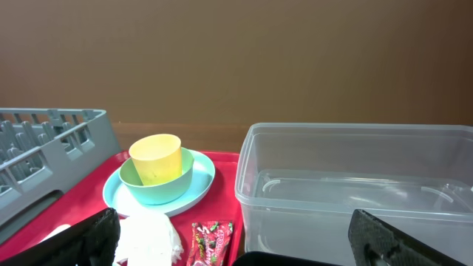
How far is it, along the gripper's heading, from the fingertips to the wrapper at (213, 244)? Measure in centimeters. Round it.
14
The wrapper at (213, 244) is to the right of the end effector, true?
No.
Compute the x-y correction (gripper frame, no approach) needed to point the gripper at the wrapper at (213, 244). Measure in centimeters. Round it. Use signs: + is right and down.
[-3, 18]
